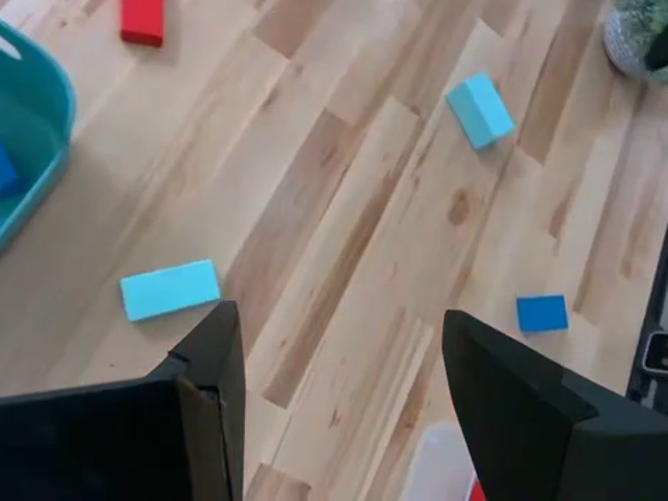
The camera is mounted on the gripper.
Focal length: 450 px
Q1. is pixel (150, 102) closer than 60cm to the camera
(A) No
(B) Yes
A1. B

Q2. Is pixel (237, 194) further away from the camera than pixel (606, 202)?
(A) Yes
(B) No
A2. B

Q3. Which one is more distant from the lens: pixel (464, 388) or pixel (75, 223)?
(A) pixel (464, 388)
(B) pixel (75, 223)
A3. B

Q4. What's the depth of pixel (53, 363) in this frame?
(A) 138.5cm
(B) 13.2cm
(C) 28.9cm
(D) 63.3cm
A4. C

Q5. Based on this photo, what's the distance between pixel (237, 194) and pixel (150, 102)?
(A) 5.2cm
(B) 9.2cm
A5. B

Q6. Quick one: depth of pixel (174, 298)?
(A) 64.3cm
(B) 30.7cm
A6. B

